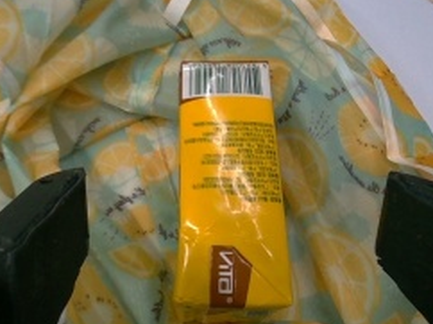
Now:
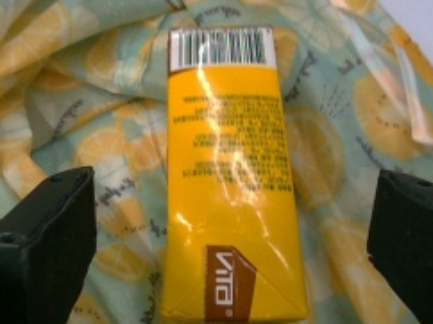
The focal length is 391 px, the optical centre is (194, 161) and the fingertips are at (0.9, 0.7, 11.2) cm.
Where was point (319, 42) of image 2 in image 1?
[309, 71]
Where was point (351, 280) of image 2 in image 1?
[332, 279]
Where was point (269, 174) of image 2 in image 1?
[263, 188]
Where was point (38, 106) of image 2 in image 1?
[61, 122]
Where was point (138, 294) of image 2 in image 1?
[149, 288]
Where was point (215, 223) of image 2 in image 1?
[219, 227]
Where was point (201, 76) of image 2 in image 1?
[208, 104]
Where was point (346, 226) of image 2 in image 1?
[329, 233]
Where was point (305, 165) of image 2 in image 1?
[294, 179]
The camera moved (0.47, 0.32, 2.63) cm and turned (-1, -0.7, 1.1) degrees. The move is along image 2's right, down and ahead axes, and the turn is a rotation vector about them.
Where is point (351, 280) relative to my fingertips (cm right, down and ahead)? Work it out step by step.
In image 1: (332, 279)
Lens distortion: small
With the camera's turn undone = (332, 279) rotated by (1, 0.7, -1.1) degrees = (339, 269)
Disparity in x = 339 - 351 = -12 px
Pixels from centre = 339 - 194 = 145 px
Depth = (focal length · move right - pixels from centre · move ahead) / disparity = (391 · 0.47 - 145 · 2.63) / (-12) = (183.77 - 381.35) / (-12) = -197.58 / (-12) = 16.5 cm
Right of the camera = (x - centre x) · depth / focal length = (351 - 194) · 16.5 / 391 = 6.6 cm
Down from the camera = (y - centre y) · depth / focal length = (280 - 161) · 16.5 / 391 = 5.0 cm
Offset = (right, down, depth) - fingertips = (6.6, 5.0, 16.5) - (0.9, 0.7, 11.2) = (5.7, 4.3, 5.3) cm
If I closed now, would that point be between the fingertips? no
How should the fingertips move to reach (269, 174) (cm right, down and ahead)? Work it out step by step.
In image 1: (263, 188)
Lens distortion: small
With the camera's turn undone = (263, 188) rotated by (1, 0.7, -1.1) degrees = (268, 180)
Disparity in y = 180 - 174 = 6 px, too small to triangulate
Depth by eye ≈ 12.1 cm
Right of the camera = (x - centre x) · depth / focal length = (269 - 194) · 12.1 / 391 = 2.3 cm
Down from the camera = (y - centre y) · depth / focal length = (174 - 161) · 12.1 / 391 = 0.4 cm
Offset = (right, down, depth) - fingertips = (2.3, 0.4, 12.1) - (0.9, 0.7, 11.2) = (1.4, -0.3, 0.9) cm
If I closed now, would that point be between the fingertips? maybe
